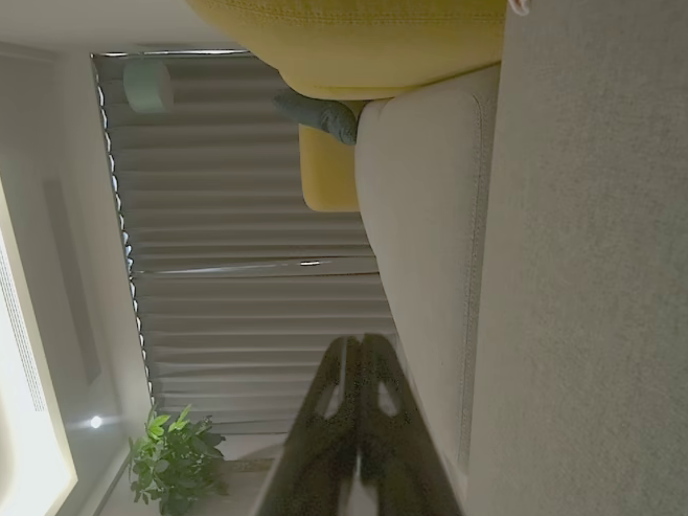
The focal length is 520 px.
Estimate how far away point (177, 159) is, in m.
3.629
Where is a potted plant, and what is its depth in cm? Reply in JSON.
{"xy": [175, 458], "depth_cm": 352.8}
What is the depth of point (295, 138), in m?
3.591
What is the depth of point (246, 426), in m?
4.468
